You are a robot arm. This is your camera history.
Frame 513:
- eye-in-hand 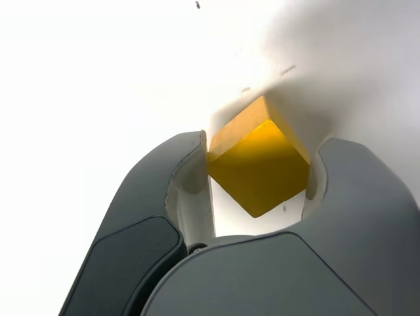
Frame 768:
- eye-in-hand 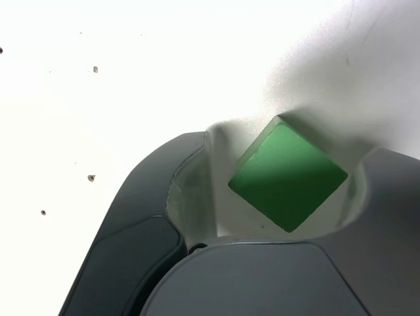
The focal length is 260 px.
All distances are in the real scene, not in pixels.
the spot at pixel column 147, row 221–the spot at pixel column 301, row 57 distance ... 0.122 metres.
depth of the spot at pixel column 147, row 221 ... 0.074 metres.
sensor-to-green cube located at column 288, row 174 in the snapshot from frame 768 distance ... 0.124 metres.
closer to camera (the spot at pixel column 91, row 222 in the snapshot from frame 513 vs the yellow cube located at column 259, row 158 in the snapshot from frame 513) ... The yellow cube located at column 259, row 158 in the snapshot from frame 513.
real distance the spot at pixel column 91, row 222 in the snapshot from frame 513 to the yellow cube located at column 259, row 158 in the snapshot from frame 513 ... 0.205 metres.
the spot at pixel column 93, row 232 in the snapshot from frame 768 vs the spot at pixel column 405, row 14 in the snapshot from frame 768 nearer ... The spot at pixel column 405, row 14 in the snapshot from frame 768.
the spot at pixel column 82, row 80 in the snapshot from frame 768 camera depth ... 0.172 metres.
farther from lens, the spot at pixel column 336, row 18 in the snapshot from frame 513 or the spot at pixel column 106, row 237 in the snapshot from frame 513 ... The spot at pixel column 336, row 18 in the snapshot from frame 513.
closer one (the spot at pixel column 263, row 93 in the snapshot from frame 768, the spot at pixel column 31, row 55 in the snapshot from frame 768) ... The spot at pixel column 263, row 93 in the snapshot from frame 768.
